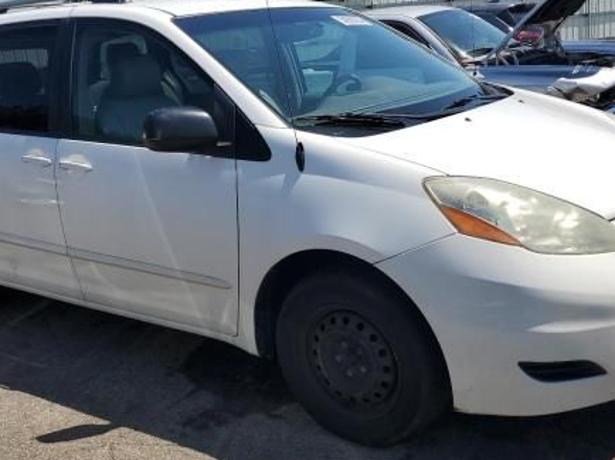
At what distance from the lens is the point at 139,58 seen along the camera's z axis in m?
3.60

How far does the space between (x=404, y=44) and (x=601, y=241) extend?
6.34ft

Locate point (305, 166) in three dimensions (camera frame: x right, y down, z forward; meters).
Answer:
(-0.01, -0.25, 2.95)

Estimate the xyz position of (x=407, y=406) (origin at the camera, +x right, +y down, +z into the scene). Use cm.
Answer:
(38, 67, 286)

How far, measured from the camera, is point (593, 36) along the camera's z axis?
25.5 meters

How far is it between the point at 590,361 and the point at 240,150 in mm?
1559

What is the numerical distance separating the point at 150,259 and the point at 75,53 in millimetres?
1159

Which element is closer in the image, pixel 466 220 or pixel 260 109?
pixel 466 220

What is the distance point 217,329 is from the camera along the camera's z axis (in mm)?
3418

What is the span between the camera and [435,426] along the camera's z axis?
3157 millimetres

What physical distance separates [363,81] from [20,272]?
7.23 feet

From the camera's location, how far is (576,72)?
6315 millimetres

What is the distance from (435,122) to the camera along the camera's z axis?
3.20 m

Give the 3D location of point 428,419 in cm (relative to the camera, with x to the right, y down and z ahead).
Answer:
(46, 72, 287)

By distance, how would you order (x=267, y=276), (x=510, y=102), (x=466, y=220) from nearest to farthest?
(x=466, y=220)
(x=267, y=276)
(x=510, y=102)

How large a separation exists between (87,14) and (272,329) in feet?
6.06

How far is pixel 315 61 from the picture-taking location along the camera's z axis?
371cm

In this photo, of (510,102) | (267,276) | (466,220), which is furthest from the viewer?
(510,102)

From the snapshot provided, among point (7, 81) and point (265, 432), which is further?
point (7, 81)

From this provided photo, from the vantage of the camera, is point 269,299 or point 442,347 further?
point 269,299

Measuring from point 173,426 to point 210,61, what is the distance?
5.34 feet

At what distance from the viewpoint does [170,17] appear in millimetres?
3517

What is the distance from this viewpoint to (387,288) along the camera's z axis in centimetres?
280
